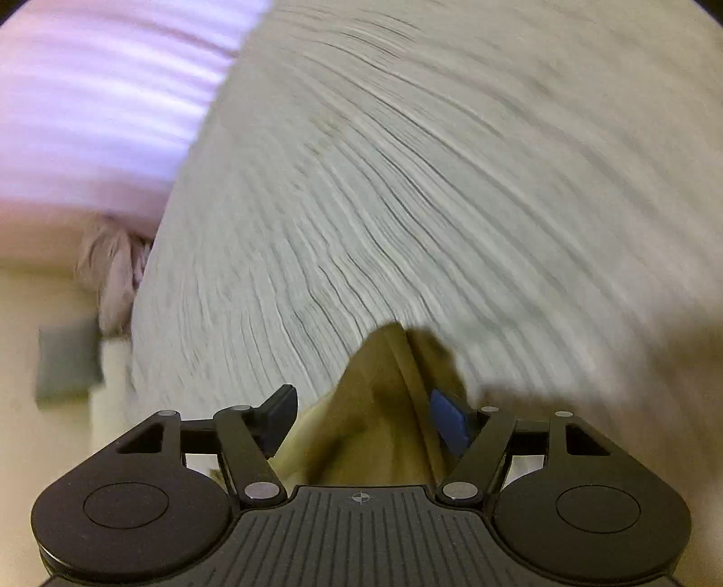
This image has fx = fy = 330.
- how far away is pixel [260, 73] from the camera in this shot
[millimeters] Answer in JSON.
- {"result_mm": 503}
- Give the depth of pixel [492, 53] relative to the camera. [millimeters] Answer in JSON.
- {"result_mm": 174}
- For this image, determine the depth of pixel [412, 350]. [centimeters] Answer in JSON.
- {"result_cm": 20.7}
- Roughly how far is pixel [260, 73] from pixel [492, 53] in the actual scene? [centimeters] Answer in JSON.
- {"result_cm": 50.4}
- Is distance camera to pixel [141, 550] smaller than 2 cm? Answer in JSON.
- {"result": false}
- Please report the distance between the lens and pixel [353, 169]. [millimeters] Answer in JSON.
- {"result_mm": 279}
